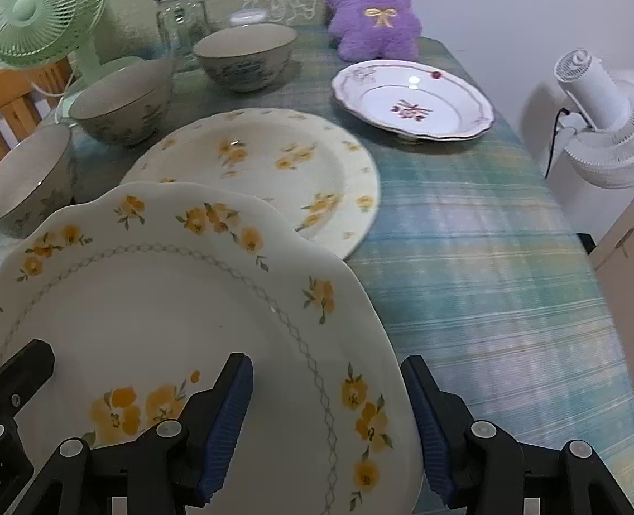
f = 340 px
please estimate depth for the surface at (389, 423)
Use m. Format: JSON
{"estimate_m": 0.090}
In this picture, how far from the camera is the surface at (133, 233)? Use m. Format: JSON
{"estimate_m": 0.141}
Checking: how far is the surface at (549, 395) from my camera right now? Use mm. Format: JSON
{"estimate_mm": 180}
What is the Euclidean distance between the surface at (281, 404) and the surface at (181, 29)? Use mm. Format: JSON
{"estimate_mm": 491}
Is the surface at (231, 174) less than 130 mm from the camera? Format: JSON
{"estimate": false}
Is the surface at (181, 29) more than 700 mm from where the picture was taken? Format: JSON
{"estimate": false}
